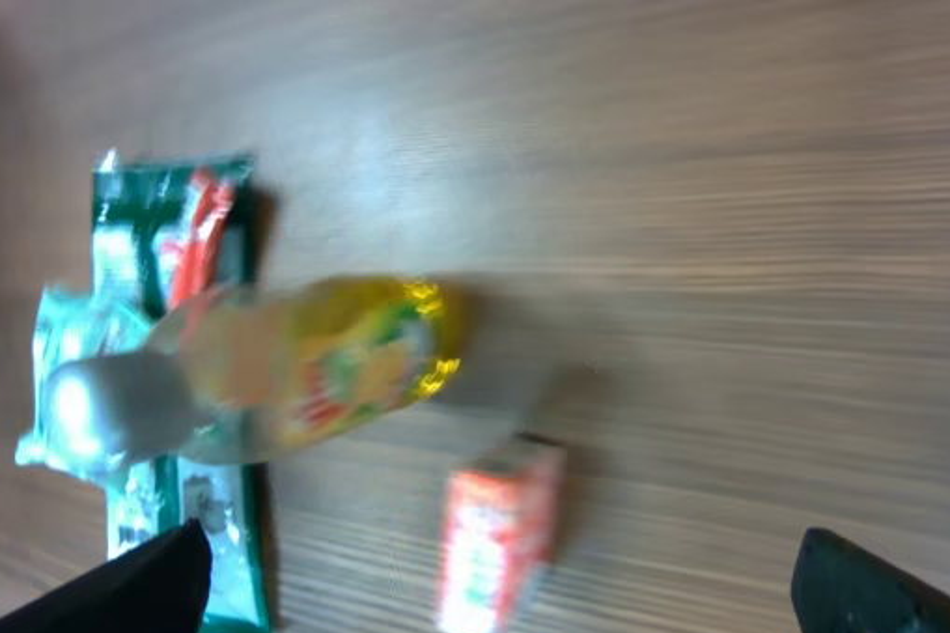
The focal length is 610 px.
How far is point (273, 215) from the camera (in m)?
0.33
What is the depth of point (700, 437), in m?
0.25
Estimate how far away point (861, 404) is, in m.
0.22
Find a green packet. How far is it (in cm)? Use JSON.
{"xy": [168, 492], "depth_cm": 37.8}
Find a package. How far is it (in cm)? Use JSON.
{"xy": [501, 510], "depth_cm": 22.9}
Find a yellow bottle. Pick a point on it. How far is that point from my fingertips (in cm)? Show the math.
Where the fingertips would meet: at (500, 557), depth ~ 9.5 cm
Yellow bottle: at (318, 355), depth ~ 20.5 cm
Ahead = object depth - fingertip depth = 20.5 - 9.5 = 11.0 cm
Right of the fingertips ~ -6.2 cm
Down from the fingertips ~ -2.8 cm
Total distance = sqrt(ahead**2 + right**2 + down**2) = sqrt(11.0**2 + (-6.2)**2 + (-2.8)**2) = 12.9 cm
